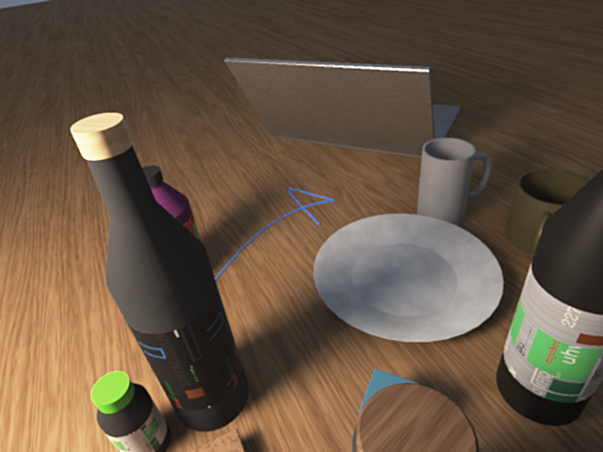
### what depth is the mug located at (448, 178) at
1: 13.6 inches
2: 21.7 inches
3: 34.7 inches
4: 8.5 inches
2

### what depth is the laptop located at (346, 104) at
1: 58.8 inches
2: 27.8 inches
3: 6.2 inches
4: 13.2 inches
2

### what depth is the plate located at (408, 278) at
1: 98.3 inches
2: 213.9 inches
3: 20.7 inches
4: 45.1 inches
3

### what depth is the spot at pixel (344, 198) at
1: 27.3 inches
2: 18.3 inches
1

